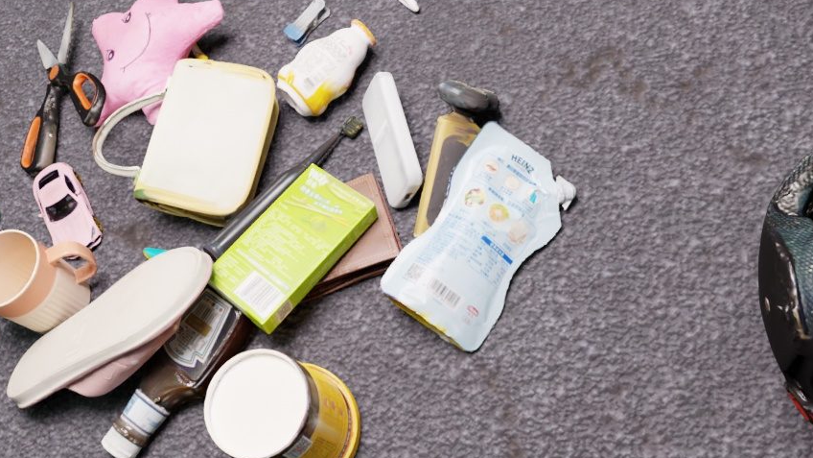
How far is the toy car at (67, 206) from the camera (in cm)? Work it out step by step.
Edge pixels: (53, 163), (92, 250)
Physical span across the line of sight ≈ 10.6 cm
Span in the image = √((92 - 53)² + (250 - 163)²) = 95 px
Focal length ≈ 880 px
Distance = focal length · physical span / span in the image = 880 · 10.6 / 95 = 98.2 cm
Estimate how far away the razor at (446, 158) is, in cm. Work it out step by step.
Edge pixels: (446, 80), (419, 235)
Physical span across the line of sight ≈ 14.9 cm
Span in the image = √((446 - 419)² + (235 - 80)²) = 157 px
Distance = focal length · physical span / span in the image = 880 · 14.9 / 157 = 83.5 cm
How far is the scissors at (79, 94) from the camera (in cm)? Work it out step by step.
Edge pixels: (73, 2), (52, 163)
Physical span across the line of sight ≈ 19.0 cm
Span in the image = √((73 - 52)² + (163 - 2)²) = 162 px
Distance = focal length · physical span / span in the image = 880 · 19.0 / 162 = 103.2 cm
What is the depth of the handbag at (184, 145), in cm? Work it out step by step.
Edge pixels: (95, 134), (258, 184)
Physical span across the line of sight ≈ 17.9 cm
Span in the image = √((258 - 95)² + (184 - 134)²) = 170 px
Distance = focal length · physical span / span in the image = 880 · 17.9 / 170 = 92.7 cm
